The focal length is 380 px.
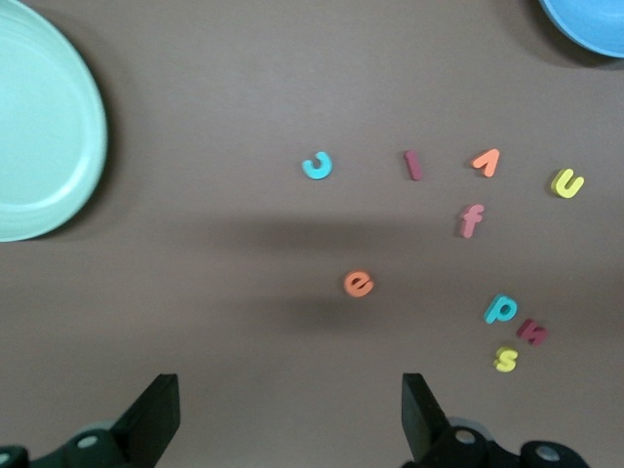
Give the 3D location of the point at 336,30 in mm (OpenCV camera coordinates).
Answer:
(19, -178, 322)

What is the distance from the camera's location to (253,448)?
0.408 m

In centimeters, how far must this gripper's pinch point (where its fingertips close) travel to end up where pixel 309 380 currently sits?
24.5

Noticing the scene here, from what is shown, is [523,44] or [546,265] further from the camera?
[546,265]

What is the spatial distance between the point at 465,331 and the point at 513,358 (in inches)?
2.34

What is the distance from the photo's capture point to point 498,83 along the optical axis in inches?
13.30

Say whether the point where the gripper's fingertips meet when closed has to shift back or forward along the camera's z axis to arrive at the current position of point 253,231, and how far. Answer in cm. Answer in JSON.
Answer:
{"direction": "forward", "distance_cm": 19.2}

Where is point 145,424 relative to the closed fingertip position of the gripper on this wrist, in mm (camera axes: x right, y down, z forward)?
(-44, -2, -43)

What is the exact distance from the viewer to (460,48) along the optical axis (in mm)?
330

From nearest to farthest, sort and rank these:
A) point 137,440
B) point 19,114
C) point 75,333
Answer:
point 137,440
point 19,114
point 75,333

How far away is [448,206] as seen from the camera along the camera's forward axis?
36.1 centimetres

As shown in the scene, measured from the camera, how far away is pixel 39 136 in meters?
0.324

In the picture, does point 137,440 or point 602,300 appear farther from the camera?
point 602,300

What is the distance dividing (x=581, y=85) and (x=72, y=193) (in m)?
0.467

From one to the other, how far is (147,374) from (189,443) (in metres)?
0.090

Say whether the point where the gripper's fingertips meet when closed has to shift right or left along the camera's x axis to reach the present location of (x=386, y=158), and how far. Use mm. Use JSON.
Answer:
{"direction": "right", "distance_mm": 76}

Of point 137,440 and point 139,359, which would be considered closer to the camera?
point 137,440

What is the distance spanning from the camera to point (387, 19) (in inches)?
12.66

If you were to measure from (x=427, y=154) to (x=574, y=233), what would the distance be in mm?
173

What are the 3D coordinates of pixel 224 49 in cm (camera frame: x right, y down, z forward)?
(-7.7, -16.1, 32.0)

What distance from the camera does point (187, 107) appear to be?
1.079 feet

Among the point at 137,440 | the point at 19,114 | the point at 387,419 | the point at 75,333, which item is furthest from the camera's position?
the point at 387,419

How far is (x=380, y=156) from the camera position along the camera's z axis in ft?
1.139

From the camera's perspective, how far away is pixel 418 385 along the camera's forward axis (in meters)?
0.135

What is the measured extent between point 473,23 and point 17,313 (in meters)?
0.499

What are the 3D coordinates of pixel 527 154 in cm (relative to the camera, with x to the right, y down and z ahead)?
(20.1, -7.9, 35.4)

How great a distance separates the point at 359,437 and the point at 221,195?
297mm
